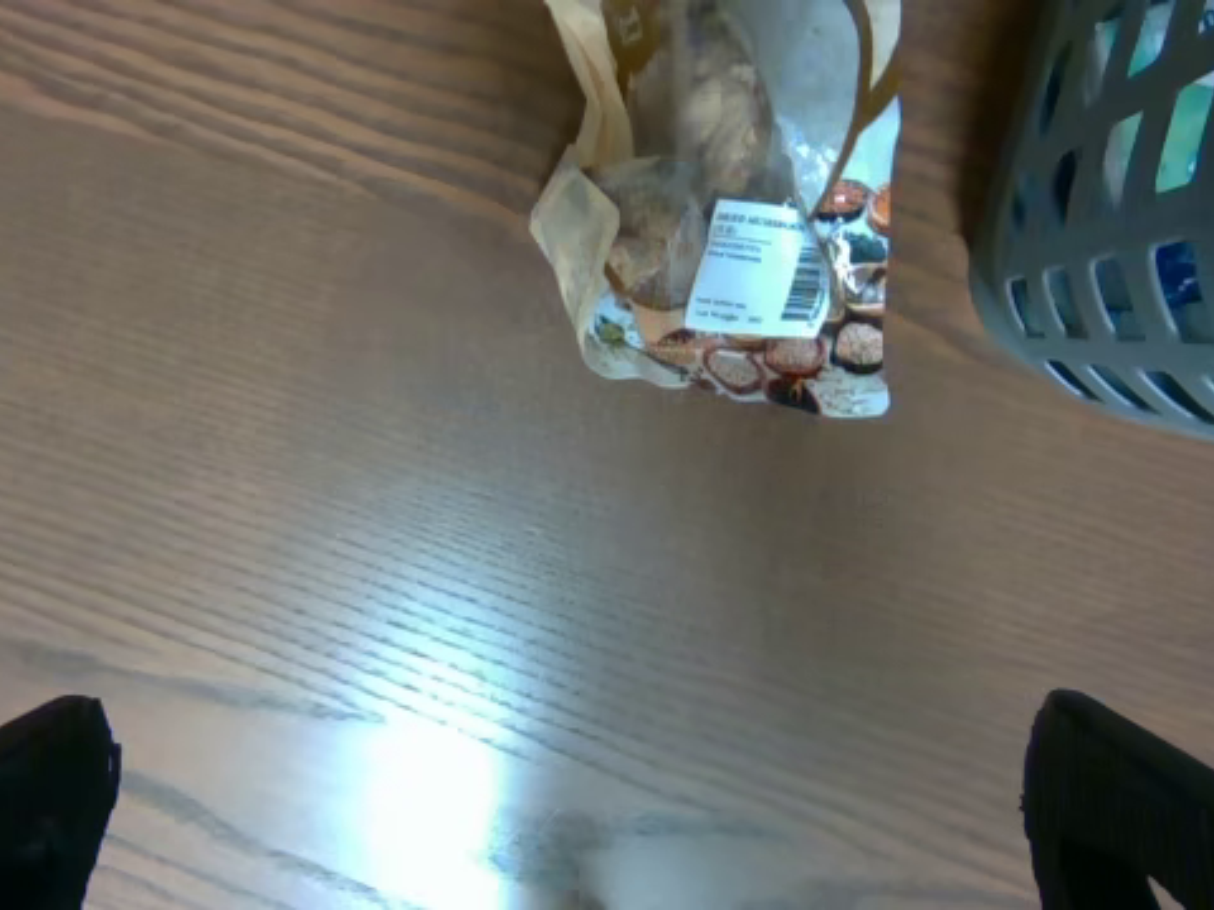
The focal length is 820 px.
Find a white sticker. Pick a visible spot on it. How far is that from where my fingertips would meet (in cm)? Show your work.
Where the fingertips would meet: at (496, 744), depth ≈ 9.5 cm
White sticker: at (760, 294), depth ≈ 25.8 cm
Forward = object depth − fingertip depth = 25.8 − 9.5 = 16.3 cm
Right of the fingertips ≈ 8.1 cm
Down from the fingertips ≈ -8.4 cm
Straight-line distance = √(forward² + right² + down²) = √(16.3² + 8.1² + (-8.4)²) = 20.0 cm
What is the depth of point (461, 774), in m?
0.304
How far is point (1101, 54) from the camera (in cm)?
20.3
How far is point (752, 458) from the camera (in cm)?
28.8
